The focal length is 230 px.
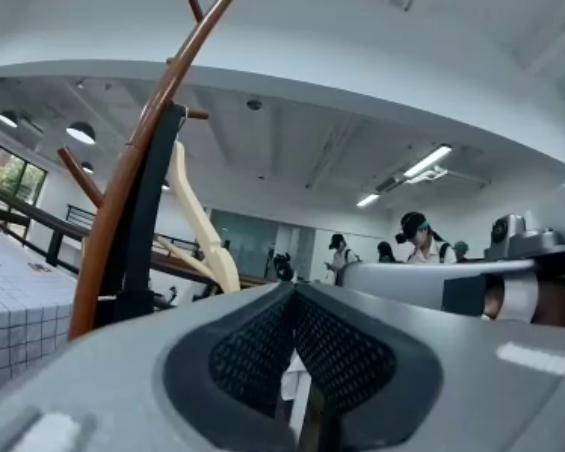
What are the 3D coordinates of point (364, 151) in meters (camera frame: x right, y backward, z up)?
(1.501, -3.811, 1.303)

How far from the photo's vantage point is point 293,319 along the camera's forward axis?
0.372ft

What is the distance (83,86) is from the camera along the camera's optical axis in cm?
287.2

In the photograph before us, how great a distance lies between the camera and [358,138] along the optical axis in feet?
11.416

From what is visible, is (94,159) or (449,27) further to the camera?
(94,159)

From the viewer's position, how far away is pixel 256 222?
18.109 feet

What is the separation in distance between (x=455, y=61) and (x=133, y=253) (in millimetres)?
2445

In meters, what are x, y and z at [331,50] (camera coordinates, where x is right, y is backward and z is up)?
(0.352, -1.281, 1.224)

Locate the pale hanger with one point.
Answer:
[201, 235]

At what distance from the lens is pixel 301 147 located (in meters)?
4.146

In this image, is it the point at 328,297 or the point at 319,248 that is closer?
the point at 328,297

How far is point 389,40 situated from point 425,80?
47.7 centimetres

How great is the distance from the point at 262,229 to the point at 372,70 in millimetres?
4538

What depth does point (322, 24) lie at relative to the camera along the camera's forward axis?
4.340 feet

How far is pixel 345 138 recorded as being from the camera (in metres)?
3.537

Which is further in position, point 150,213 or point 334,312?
point 150,213

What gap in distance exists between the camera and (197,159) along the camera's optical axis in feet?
17.765

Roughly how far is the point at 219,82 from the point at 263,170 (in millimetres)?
3848
